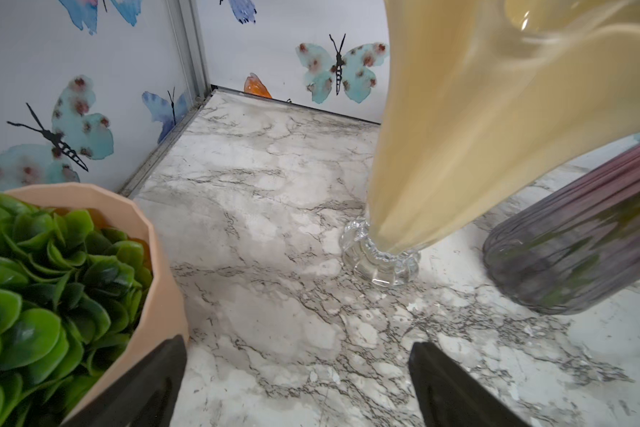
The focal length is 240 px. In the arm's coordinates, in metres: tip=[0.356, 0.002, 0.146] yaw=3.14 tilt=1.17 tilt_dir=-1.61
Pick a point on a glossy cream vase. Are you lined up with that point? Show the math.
Glossy cream vase: at (471, 124)
Where the gripper would land if lowered straight down: (282, 393)
Offset right in the picture ≈ 0.072 m
Offset up in the picture ≈ 0.073 m
Picture right, in the arm's axes = (cos(yaw), sin(yaw)) = (cos(3.14), sin(3.14)) = (-1.000, 0.002)
Picture up, in the arm's axes = (-sin(yaw), cos(yaw)) = (-0.002, -1.000)
Move = offset right · picture right + offset up · picture up = 0.072 · (-1.000, 0.002) + 0.073 · (-0.002, -1.000) = (-0.072, -0.073) m
New position = tip + move = (0.356, 0.002) + (-0.072, -0.073) = (0.284, -0.071) m
Distance to move = √((-0.072)² + (-0.073)²) = 0.103 m
Lined up (within 0.02 m)? 0.103 ≥ 0.02, so no
